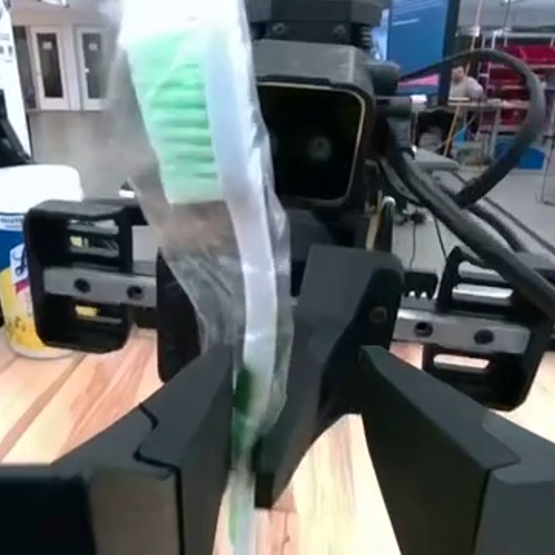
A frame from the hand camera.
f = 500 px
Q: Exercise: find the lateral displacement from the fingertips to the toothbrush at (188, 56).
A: Left 2.1 cm.
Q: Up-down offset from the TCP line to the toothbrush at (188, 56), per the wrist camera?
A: Up 6.1 cm.
